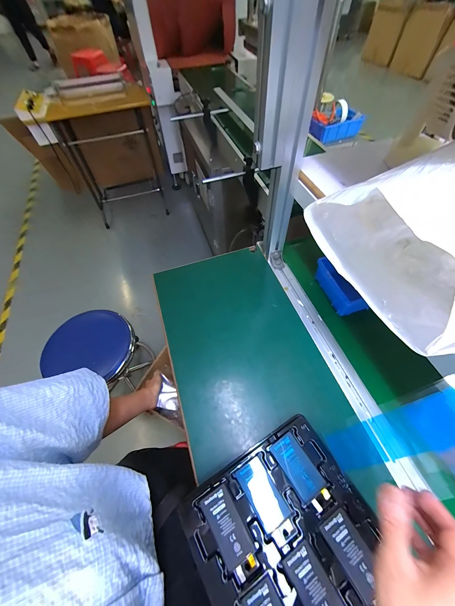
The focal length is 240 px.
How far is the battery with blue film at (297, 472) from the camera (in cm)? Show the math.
Endpoints: (278, 440), (317, 495)
Actual size: about 10.3 cm
Size in the image = sqrt((317 - 278)^2 + (495 - 440)^2) = 67 px
Distance from the camera = focal length * actual size / size in the image = 240 * 10.3 / 67 = 36.9 cm
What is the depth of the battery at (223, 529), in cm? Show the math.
Endpoints: (212, 491), (243, 563)
Actual size: about 10.7 cm
Size in the image = sqrt((243 - 212)^2 + (563 - 491)^2) = 78 px
Distance from the camera = focal length * actual size / size in the image = 240 * 10.7 / 78 = 32.9 cm
